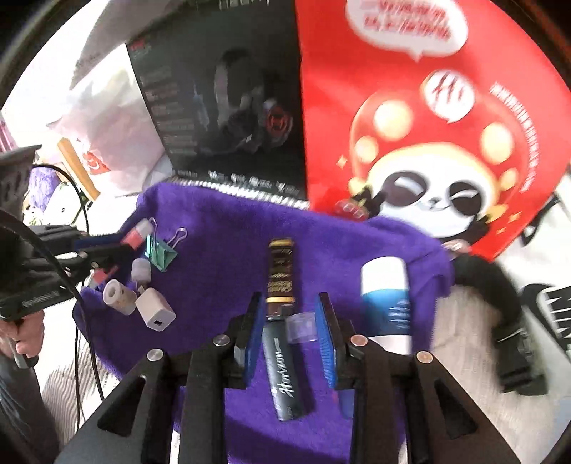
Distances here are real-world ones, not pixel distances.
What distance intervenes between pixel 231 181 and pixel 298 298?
17.0 cm

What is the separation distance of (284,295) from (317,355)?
2.17 inches

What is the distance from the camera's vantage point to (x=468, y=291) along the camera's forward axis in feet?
0.552

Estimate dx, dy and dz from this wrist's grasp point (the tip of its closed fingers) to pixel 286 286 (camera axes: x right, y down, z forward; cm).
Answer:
(-0.4, 0.0, 4.9)

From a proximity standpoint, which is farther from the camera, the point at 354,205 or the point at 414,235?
the point at 354,205

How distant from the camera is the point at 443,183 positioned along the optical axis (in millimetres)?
132

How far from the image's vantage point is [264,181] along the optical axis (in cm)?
24.2

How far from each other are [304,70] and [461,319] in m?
0.251

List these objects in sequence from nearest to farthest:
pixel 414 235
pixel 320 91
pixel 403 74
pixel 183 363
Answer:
pixel 183 363
pixel 403 74
pixel 320 91
pixel 414 235

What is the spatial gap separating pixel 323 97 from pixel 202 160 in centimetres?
18.0

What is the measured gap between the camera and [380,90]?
4.20 inches

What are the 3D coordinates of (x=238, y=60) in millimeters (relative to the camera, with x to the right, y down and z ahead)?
(-43, -149, 130)

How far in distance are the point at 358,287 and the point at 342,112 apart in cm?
14.0

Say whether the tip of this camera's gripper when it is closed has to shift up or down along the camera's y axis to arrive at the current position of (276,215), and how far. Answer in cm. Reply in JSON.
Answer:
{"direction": "up", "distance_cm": 6.0}

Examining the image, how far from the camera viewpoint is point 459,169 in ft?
0.387

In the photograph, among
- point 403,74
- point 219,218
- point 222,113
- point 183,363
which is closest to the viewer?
point 183,363

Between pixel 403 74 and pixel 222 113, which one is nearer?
pixel 403 74

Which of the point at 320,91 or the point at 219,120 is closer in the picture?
the point at 320,91

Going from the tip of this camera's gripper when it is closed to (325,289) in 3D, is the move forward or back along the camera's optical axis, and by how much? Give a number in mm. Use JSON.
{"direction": "forward", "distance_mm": 53}

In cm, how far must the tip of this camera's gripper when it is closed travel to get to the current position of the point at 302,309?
5.0

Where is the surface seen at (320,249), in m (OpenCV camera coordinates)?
(0.027, 0.007, 0.197)

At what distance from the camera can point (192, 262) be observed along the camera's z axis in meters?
0.209

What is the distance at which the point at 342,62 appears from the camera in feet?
0.332

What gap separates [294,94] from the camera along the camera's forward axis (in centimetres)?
14.6

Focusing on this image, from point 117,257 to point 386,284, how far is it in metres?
0.214

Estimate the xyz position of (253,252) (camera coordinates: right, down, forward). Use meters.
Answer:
(-0.035, 0.010, 0.208)

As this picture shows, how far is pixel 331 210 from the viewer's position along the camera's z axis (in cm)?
20.8
